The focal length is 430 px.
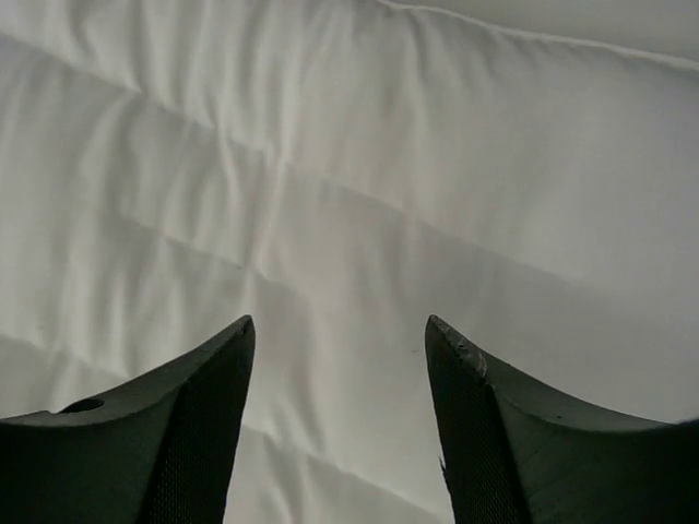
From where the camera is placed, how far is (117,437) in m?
0.062

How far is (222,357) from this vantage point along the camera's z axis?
113 mm

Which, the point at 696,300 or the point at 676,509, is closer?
the point at 676,509

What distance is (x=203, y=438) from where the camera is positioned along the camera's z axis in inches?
3.85

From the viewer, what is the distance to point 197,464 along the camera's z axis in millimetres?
94

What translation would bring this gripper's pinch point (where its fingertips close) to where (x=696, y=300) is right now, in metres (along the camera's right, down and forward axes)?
(0.200, 0.000, 0.090)

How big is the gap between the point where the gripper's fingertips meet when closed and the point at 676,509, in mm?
113

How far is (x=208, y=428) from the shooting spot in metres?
0.101

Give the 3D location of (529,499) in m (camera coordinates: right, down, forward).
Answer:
(0.029, 0.037, 0.067)

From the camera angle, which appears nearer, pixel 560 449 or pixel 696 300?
pixel 560 449

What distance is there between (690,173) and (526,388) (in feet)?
0.738

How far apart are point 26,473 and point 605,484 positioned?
0.070 m

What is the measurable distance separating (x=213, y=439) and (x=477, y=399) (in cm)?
6.4

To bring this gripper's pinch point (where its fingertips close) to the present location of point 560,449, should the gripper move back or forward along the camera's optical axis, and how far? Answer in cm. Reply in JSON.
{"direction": "back", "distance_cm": 9.2}

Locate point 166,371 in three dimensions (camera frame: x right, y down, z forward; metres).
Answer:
(-0.041, 0.024, 0.096)

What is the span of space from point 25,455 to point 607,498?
0.069 m

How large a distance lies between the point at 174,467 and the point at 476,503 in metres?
0.065

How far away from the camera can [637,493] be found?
0.047 metres

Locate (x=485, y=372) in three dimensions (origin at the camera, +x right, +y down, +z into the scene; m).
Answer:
(0.031, 0.024, 0.097)

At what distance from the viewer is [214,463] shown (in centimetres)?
10.6

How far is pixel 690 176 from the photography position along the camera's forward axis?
235mm

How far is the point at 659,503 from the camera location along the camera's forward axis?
0.044 m
